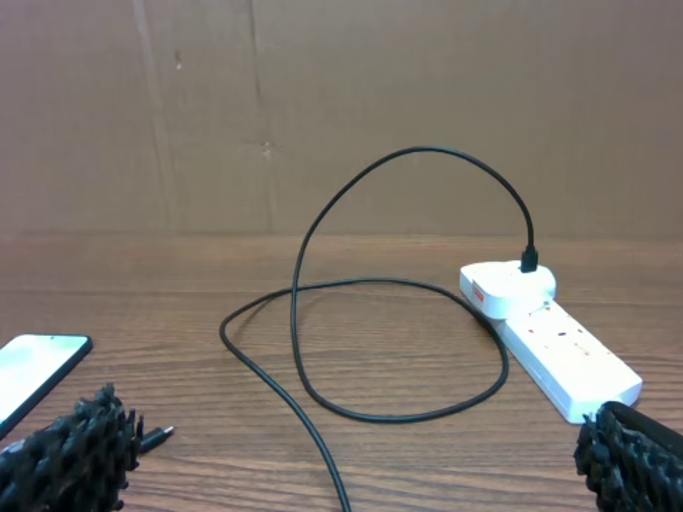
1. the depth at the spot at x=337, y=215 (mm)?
629 millimetres, roughly.
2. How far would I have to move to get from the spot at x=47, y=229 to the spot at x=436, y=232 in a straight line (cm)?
Around 56.2 centimetres.
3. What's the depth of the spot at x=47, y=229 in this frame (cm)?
Looks like 69.8 centimetres.
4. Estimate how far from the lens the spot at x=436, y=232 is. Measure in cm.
It's 62.1 centimetres away.
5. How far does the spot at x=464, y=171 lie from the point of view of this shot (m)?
0.580 metres from the camera.
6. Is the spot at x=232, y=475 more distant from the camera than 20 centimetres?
yep
